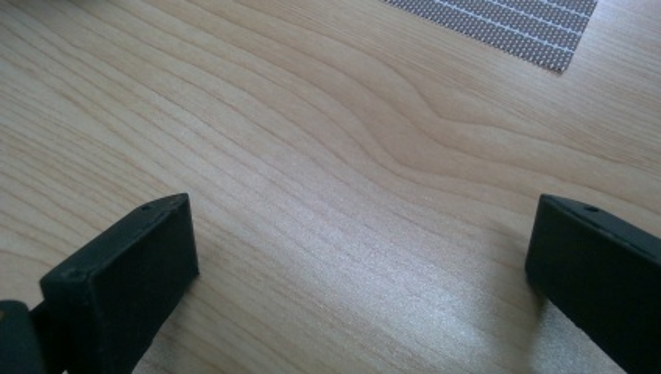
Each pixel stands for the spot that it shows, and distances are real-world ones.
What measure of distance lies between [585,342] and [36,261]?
0.152 meters

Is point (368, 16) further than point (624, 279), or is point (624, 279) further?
point (368, 16)

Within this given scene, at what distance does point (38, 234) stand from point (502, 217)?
0.140 meters

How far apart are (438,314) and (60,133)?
0.136 meters

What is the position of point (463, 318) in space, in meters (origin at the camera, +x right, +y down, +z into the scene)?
(0.036, 0.035, 0.090)

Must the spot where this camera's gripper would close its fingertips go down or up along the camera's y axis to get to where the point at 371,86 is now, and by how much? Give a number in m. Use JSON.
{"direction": "up", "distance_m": 0.044}

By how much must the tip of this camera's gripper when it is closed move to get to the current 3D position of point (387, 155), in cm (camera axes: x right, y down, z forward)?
(1.0, -1.7, 0.0)

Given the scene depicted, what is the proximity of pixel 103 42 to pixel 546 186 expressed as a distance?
6.85 inches

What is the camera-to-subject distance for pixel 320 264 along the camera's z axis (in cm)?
9.7

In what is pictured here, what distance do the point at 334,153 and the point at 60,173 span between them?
0.295ft

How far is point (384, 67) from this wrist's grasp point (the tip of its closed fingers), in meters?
0.056

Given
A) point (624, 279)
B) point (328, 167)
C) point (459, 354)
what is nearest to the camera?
point (624, 279)

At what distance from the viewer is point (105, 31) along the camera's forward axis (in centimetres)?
14.0

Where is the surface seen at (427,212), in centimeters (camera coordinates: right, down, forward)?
(3.0, 0.8, 10.4)

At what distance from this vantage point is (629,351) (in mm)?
61

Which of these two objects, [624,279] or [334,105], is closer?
[624,279]

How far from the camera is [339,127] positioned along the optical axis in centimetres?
11.8

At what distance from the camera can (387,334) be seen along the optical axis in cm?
8.8

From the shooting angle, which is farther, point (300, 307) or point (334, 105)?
point (334, 105)

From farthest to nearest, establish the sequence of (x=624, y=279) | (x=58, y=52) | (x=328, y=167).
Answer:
(x=58, y=52), (x=328, y=167), (x=624, y=279)

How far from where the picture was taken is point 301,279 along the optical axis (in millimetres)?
95

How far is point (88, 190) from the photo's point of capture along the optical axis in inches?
4.21

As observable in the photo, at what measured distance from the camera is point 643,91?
4.90 inches

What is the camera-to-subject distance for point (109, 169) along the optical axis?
11.0 cm

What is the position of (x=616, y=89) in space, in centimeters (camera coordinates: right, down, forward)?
(10.7, -3.6, 12.5)

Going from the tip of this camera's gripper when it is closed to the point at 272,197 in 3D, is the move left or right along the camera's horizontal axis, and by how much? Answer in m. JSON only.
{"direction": "left", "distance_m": 0.027}

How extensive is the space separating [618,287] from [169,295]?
0.289ft
